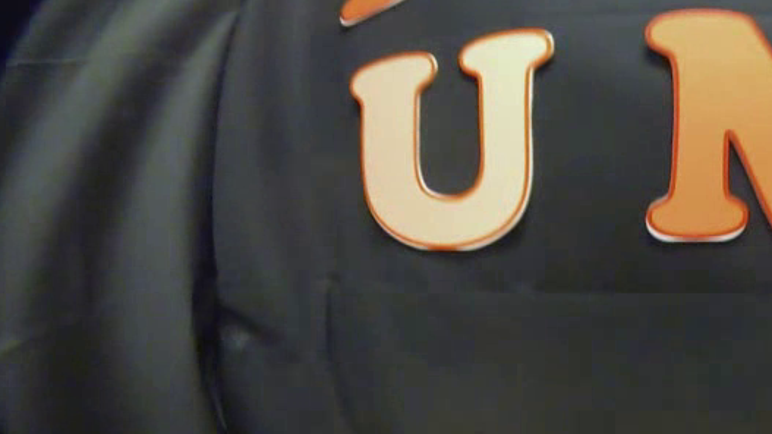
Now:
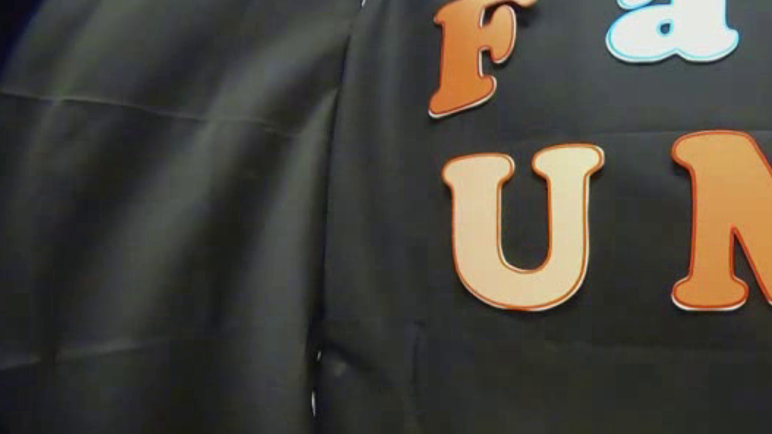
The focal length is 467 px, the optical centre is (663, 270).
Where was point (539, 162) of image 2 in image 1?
[469, 56]
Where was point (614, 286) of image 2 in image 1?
[568, 213]
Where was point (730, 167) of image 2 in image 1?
[723, 54]
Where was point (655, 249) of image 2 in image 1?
[622, 163]
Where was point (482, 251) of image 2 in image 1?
[398, 176]
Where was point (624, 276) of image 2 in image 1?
[581, 199]
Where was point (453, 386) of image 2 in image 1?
[373, 353]
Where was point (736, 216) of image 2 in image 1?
[731, 116]
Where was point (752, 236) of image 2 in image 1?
[752, 143]
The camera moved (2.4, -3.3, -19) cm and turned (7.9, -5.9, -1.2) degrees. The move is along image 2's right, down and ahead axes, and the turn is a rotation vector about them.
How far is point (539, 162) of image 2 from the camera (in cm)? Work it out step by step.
In image 1: (469, 56)
Lens distortion: too large to triangulate
Estimated depth ≈ 77.1 cm
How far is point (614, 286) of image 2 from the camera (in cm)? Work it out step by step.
In image 1: (568, 213)
Lens distortion: too large to triangulate
Estimated depth ≈ 77.8 cm
